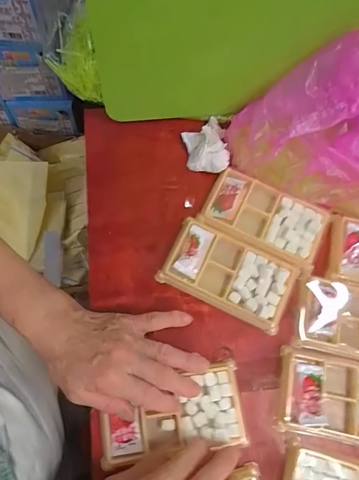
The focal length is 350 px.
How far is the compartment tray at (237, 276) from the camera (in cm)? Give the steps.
Opposite edges: (171, 248), (287, 302)
Physical size: about 13.8 cm
Size in the image = sqrt((287 - 171)^2 + (302 - 248)^2) = 128 px
Depth = focal length * physical size / size in the image = 350 * 13.8 / 128 = 37.7 cm
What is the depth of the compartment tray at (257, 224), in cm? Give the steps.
Opposite edges: (209, 193), (321, 242)
Physical size: about 13.8 cm
Size in the image = sqrt((321 - 209)^2 + (242 - 193)^2) = 122 px
Depth = focal length * physical size / size in the image = 350 * 13.8 / 122 = 39.6 cm
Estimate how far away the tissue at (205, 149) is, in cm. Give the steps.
Opposite edges: (208, 119), (222, 171)
Physical size: about 6.3 cm
Size in the image = sqrt((222 - 208)^2 + (171 - 119)^2) = 54 px
Depth = focal length * physical size / size in the image = 350 * 6.3 / 54 = 40.8 cm
